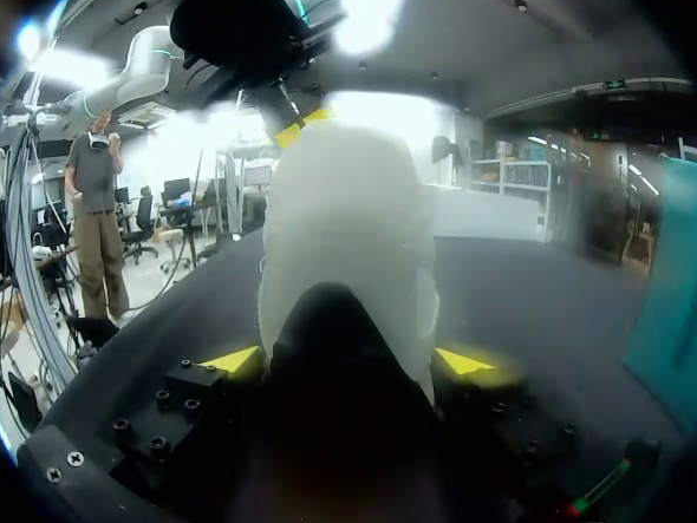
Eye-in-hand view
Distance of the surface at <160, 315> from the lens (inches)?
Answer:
roughly 6.9 in
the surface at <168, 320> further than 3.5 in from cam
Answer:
yep
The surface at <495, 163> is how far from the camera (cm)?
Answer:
roughly 371.5 cm
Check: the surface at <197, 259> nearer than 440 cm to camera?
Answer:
yep
